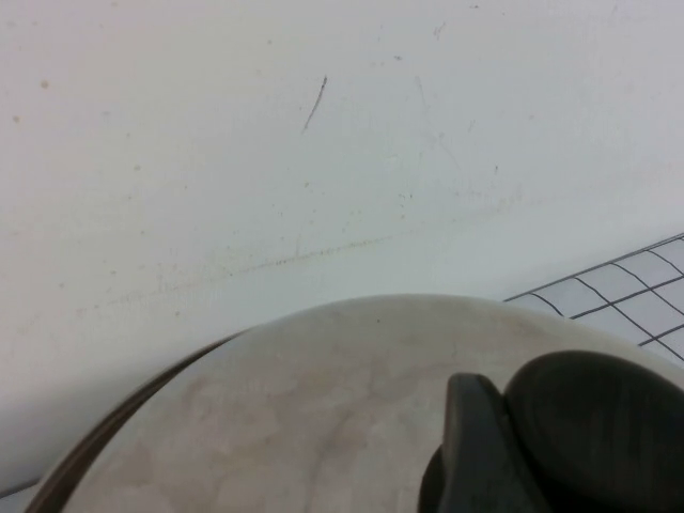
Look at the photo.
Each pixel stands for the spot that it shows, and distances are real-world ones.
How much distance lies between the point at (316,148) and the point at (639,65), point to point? 25.2 cm.
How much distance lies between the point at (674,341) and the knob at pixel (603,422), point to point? 45.3 cm.
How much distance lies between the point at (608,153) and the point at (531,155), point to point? 8.7 cm.
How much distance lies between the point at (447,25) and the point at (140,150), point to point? 16.2 cm.
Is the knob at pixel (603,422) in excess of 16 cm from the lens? Nope.
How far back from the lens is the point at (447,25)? 31.8 cm.
